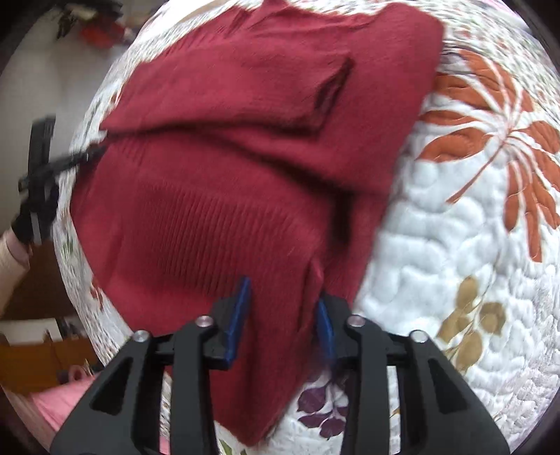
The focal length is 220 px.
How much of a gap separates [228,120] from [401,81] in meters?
0.127

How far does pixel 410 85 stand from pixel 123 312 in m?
0.305

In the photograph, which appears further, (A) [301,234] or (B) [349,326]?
(A) [301,234]

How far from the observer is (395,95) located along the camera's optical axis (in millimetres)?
96

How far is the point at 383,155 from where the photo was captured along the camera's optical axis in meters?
0.101

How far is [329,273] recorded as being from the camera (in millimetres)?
113

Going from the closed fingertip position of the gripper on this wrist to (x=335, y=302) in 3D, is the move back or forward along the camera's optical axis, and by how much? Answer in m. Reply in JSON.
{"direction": "back", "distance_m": 0.034}

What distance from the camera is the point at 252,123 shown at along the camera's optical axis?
141 millimetres

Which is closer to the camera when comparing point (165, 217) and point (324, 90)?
point (324, 90)

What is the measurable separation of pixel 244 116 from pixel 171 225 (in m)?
0.100

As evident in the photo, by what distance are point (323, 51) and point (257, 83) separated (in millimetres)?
62

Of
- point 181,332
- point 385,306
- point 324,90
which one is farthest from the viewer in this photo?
point 324,90

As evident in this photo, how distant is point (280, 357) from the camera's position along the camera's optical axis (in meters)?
0.112

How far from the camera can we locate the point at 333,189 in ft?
0.390

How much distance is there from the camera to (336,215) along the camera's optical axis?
0.118 meters

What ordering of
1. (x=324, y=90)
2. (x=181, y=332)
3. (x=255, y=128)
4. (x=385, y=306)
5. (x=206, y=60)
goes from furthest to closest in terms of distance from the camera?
1. (x=206, y=60)
2. (x=255, y=128)
3. (x=324, y=90)
4. (x=385, y=306)
5. (x=181, y=332)

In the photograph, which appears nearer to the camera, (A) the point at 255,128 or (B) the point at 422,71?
(B) the point at 422,71

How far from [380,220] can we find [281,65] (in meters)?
0.143

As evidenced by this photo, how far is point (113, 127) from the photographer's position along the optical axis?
0.233m

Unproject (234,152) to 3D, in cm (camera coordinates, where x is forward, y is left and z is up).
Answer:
(14.9, 3.4, 5.7)

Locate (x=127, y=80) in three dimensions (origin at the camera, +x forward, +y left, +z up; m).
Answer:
(0.303, 0.350, 0.340)

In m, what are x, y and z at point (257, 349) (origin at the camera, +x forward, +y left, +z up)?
(0.120, 0.015, -0.075)

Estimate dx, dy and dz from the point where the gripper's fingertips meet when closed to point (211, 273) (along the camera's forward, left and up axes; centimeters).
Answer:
(0.8, 4.8, 0.7)

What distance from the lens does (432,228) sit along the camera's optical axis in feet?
0.283

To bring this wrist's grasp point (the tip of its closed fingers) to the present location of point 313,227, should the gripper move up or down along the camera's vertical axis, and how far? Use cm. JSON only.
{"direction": "up", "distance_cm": 3.8}

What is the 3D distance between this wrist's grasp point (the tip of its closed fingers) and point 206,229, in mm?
64

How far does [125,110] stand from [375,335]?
1.354 feet
